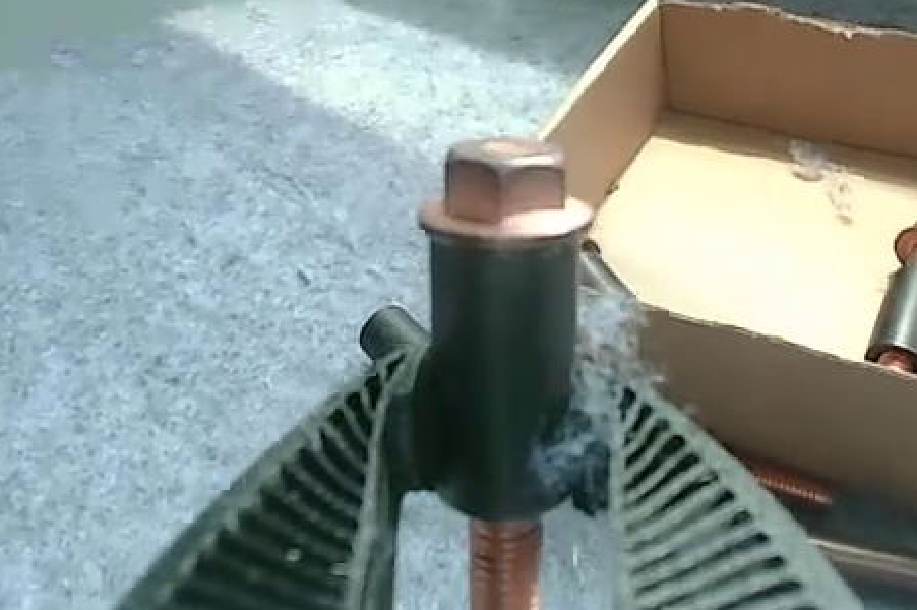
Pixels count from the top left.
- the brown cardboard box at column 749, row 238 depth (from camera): 315 millimetres.
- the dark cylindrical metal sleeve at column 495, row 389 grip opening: 18 millimetres.
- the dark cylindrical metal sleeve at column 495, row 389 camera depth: 106 millimetres.
